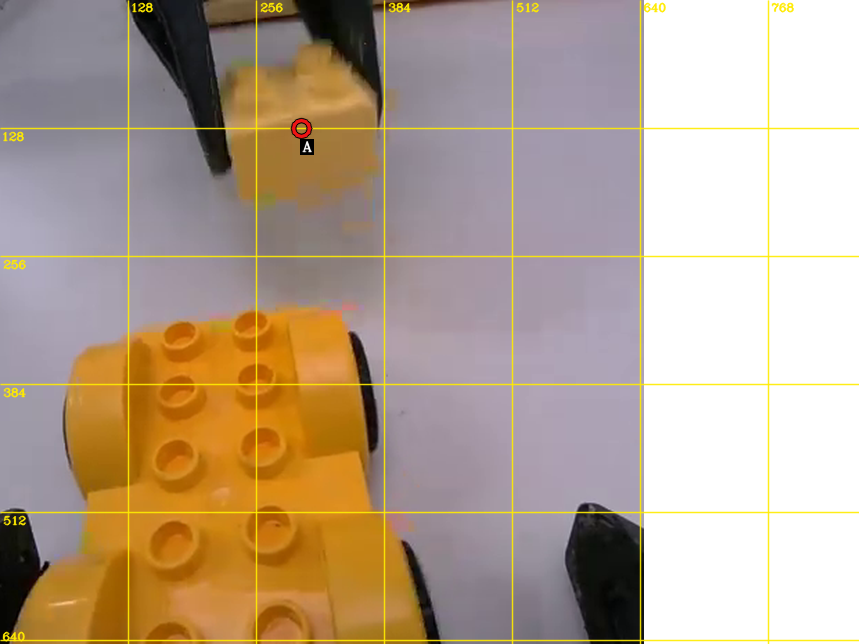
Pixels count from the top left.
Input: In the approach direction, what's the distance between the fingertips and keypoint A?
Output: 5.6 cm
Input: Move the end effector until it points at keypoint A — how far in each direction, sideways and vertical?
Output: 0.1 cm left, 6.2 cm up
